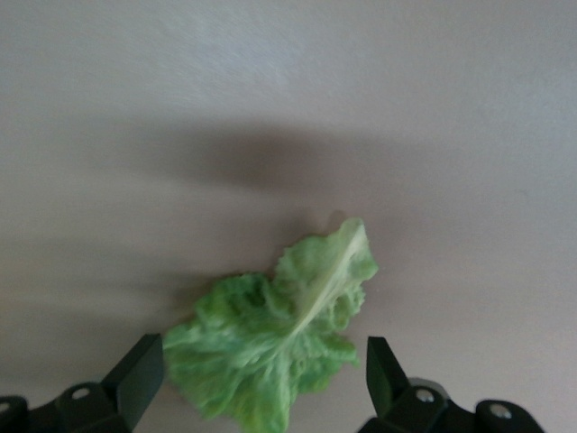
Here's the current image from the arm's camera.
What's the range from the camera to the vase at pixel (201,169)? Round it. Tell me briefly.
I'd need a view that shows the vase, and this one doesn't.
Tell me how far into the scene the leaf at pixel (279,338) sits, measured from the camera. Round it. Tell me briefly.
It's roughly 9 inches from the lens.
